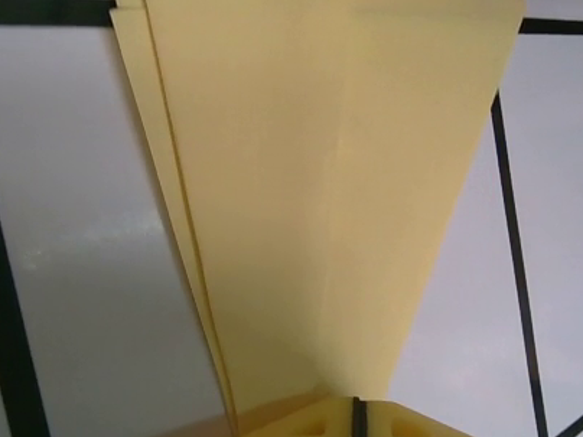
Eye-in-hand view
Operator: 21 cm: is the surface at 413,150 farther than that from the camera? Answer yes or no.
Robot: No
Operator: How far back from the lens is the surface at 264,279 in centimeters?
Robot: The camera is separated from the surface at 264,279 by 9.0 cm.
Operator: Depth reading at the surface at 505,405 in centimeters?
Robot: Relative to the camera, the surface at 505,405 sits at a depth of 12.1 cm.
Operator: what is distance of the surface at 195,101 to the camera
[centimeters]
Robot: The depth of the surface at 195,101 is 8.5 cm.
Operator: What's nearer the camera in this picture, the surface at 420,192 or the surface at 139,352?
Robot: Comparing the surface at 420,192 with the surface at 139,352, the nearer to the camera is the surface at 139,352.
